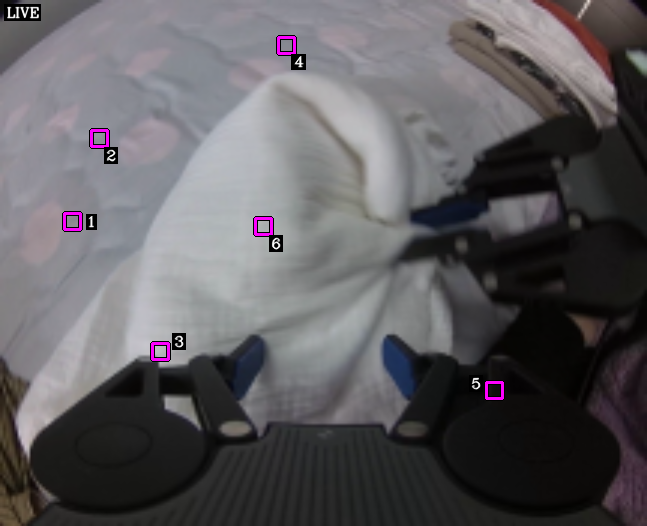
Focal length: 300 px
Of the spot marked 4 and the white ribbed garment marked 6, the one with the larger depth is the spot marked 4.
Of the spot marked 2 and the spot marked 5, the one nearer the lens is the spot marked 5.
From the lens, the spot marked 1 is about eight inches away.
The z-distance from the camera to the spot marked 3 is five inches.
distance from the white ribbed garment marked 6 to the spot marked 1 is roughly eight inches
